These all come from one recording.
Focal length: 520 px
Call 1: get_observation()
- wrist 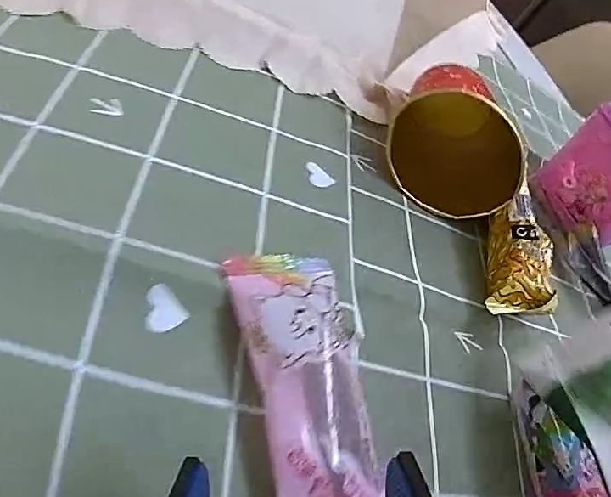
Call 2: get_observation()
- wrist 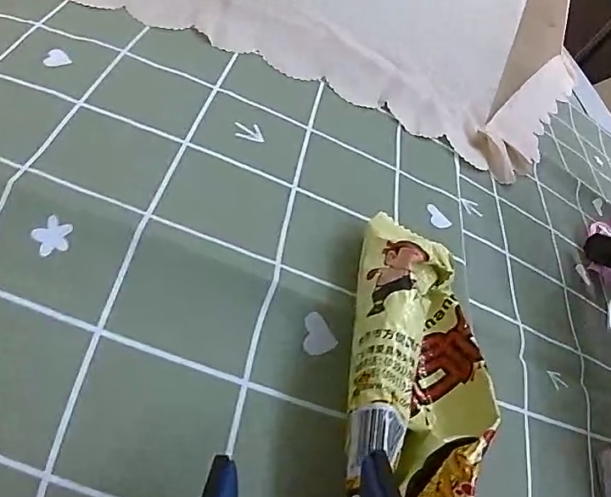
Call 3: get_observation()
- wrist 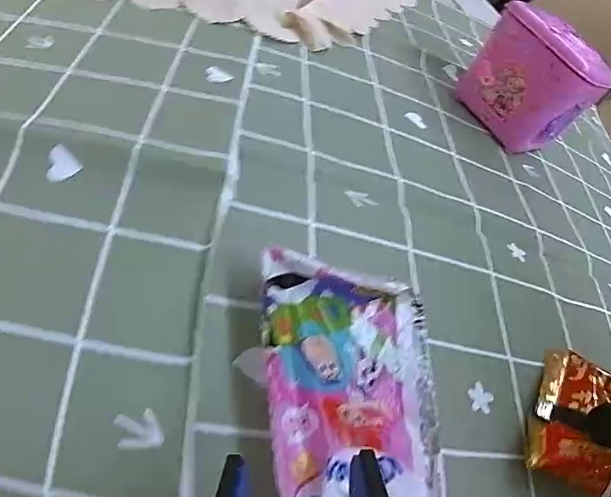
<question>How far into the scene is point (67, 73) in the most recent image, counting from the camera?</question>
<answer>23.1 centimeters</answer>
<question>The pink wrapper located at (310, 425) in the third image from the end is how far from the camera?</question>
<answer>14.9 centimeters</answer>
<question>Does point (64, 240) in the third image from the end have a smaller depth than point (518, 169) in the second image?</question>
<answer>yes</answer>
